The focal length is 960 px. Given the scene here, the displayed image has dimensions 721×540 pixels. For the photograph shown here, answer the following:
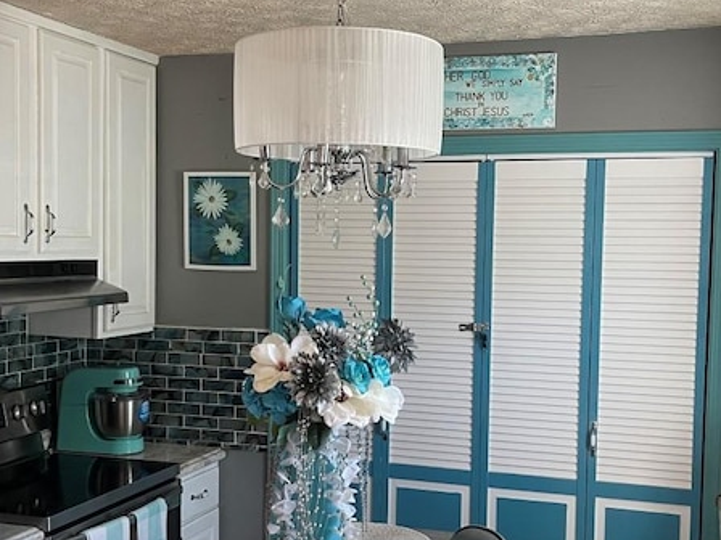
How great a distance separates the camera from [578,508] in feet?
11.1

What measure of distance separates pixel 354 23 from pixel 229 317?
1.30 m

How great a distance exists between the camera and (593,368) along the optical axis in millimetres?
3371

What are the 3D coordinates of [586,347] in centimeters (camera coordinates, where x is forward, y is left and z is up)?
(338, -79, -27)

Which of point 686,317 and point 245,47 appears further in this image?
point 686,317

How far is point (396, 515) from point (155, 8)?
1999 millimetres

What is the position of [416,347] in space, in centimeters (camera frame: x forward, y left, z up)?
(356, -21, -29)

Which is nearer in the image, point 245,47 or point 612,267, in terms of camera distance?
point 245,47

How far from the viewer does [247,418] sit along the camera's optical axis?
381 cm

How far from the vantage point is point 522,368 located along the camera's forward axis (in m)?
3.46

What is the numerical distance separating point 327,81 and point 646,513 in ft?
7.09

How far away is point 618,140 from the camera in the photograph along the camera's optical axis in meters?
3.31

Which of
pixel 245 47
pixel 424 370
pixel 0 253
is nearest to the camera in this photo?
pixel 245 47

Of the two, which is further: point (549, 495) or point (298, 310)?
point (549, 495)

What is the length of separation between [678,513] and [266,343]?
1.91m

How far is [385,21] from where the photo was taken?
317 cm

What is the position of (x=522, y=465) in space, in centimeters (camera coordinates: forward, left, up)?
(346, -59, -71)

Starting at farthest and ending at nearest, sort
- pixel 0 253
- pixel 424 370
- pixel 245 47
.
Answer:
pixel 424 370 > pixel 0 253 > pixel 245 47

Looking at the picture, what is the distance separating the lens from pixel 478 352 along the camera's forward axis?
3506 millimetres

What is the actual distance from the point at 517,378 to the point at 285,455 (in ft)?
5.13

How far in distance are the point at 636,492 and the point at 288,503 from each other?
1.69 metres

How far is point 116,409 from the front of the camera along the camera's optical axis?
353cm

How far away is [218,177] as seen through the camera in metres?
3.83
